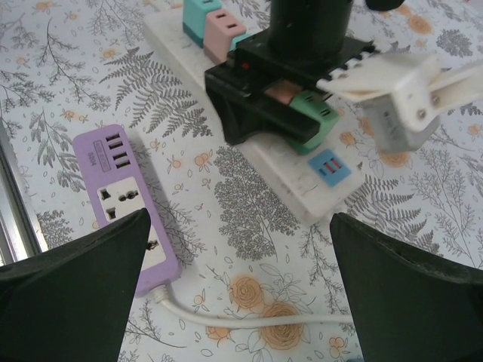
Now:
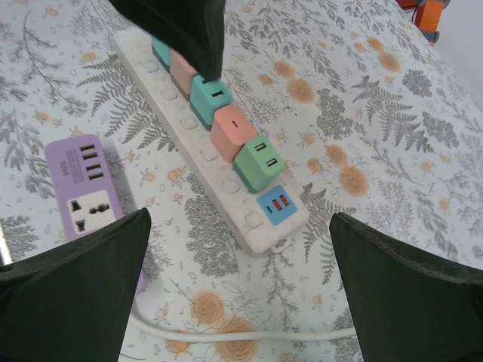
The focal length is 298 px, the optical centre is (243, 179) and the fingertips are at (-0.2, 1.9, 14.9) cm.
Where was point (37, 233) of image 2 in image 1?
[71, 225]
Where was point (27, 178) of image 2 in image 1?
[59, 173]
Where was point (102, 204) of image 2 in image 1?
[131, 191]
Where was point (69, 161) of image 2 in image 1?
[96, 151]
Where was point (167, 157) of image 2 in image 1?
[192, 142]
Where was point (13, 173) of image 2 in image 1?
[46, 170]
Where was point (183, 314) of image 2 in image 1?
[221, 299]
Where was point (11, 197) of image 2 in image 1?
[46, 193]
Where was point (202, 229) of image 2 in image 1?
[234, 212]
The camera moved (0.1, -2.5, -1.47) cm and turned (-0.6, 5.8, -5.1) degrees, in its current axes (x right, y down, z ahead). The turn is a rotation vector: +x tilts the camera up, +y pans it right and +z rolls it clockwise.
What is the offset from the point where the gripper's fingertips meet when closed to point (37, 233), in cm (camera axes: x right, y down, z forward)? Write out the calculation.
In image 1: (71, 225)
Lens distortion: small
Without the rotation = (71, 225) rotated by (0.6, -5.8, 5.1) degrees = (25, 207)
Parallax in y = 207 - 233 = -26 px
Pixels from centre = 207 - 179 = 28 px
Depth = (focal length * move down - pixels from centre * move ahead) / parallax = (298 * (-2.5) - 28 * (-1.47)) / (-26) = (-745 - (-41.16)) / (-26) = -703.84 / (-26) = 27.1 cm
Right of the camera: about -19.0 cm
Down from the camera: about 4.9 cm
From the fingertips = (right, down, depth) - fingertips = (-19.0, 4.9, 27.1) - (-0.2, 1.9, 14.9) = (-18.8, 3.0, 12.2) cm
Between the fingers? no
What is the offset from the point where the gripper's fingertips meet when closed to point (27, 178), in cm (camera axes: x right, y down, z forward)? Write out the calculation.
In image 1: (59, 173)
Lens distortion: small
Without the rotation = (59, 173) rotated by (0.6, -5.8, 5.1) degrees = (16, 150)
Parallax in y = 150 - 178 = -28 px
Pixels from centre = 150 - 179 = -29 px
Depth = (focal length * move down - pixels from centre * move ahead) / parallax = (298 * (-2.5) - (-29) * (-1.47)) / (-28) = (-745 - 42.63) / (-28) = -787.63 / (-28) = 28.1 cm
Right of the camera: about -20.6 cm
Down from the camera: about -0.1 cm
From the fingertips = (right, down, depth) - fingertips = (-20.6, -0.1, 28.1) - (-0.2, 1.9, 14.9) = (-20.4, -2.0, 13.2) cm
Between the fingers? no
